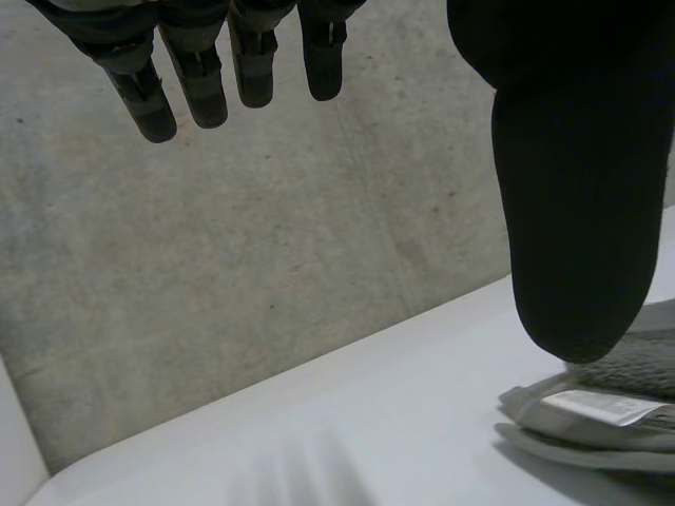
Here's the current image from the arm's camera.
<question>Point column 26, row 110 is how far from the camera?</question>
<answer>57.2 centimeters</answer>
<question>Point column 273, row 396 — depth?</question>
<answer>55.8 centimeters</answer>
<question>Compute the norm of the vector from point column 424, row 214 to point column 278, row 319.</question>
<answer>29.3 centimeters</answer>
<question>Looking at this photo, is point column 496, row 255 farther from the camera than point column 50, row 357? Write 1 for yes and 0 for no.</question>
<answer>1</answer>
